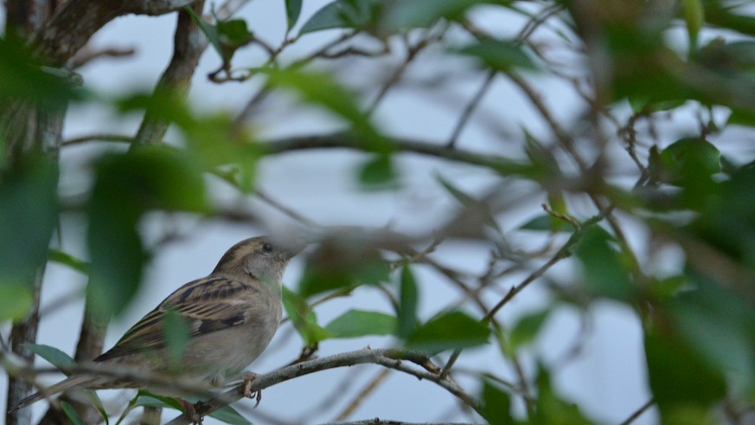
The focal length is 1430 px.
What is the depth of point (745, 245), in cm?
56.5
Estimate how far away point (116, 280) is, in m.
0.540
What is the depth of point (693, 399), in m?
0.554
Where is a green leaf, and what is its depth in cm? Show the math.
Position in the image: (124, 215)
Endpoints: (91, 305), (165, 149)
Apparent span = sqrt((165 - 91)**2 + (305 - 149)**2) = 173 px
Physical span ~ 6.6 cm
Depth = focal length * physical span / apparent span = 1430 * 6.6 / 173 = 54.6 cm
